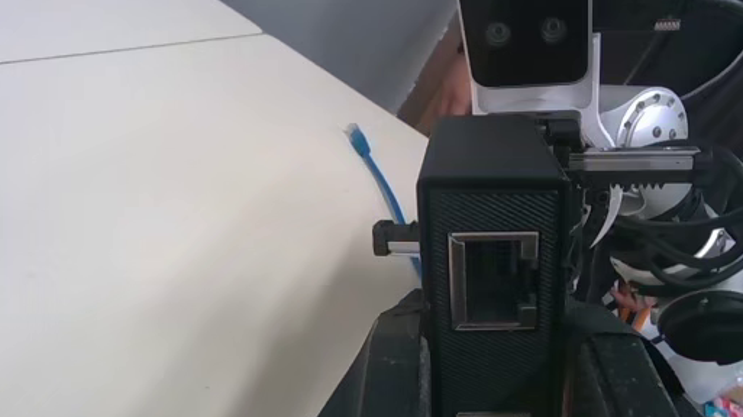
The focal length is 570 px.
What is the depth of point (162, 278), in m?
0.259
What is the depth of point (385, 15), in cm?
87.1
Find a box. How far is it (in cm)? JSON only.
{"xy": [491, 306], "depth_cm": 8.3}
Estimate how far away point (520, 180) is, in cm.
7.9
